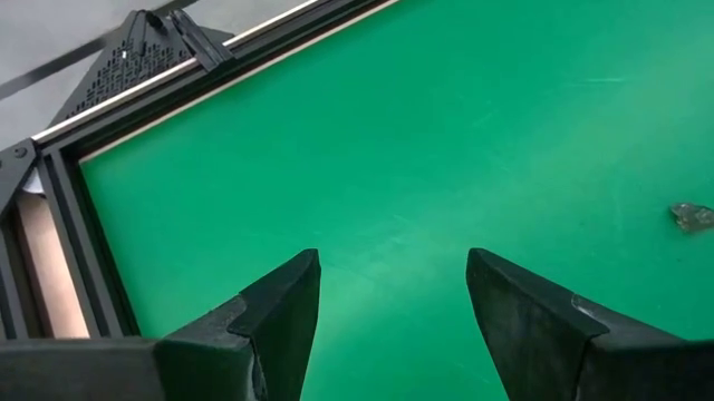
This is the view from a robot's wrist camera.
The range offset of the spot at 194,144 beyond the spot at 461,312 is 6.0 cm.
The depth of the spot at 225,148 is 29.9 cm.
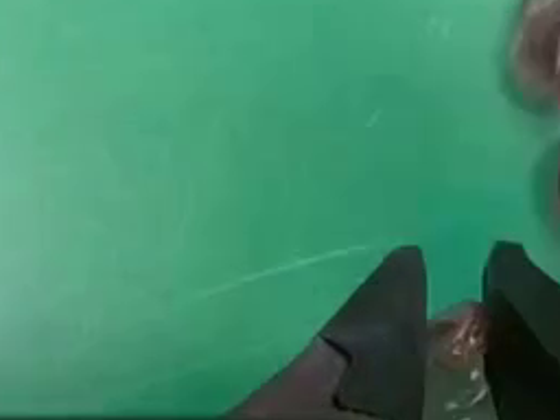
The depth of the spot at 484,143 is 12.5 cm.
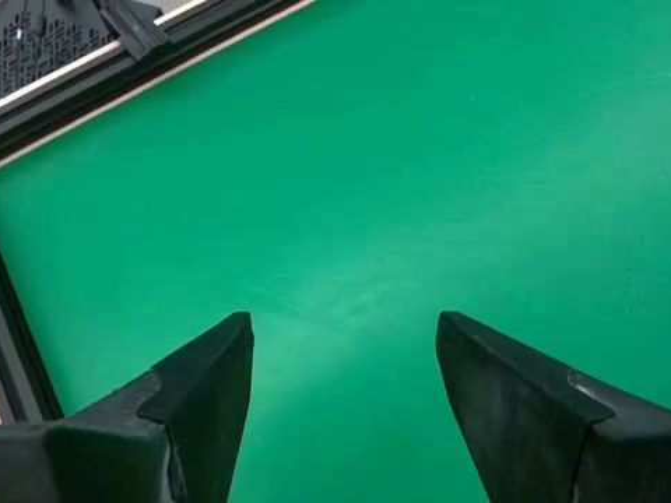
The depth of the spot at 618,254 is 25.7 cm.
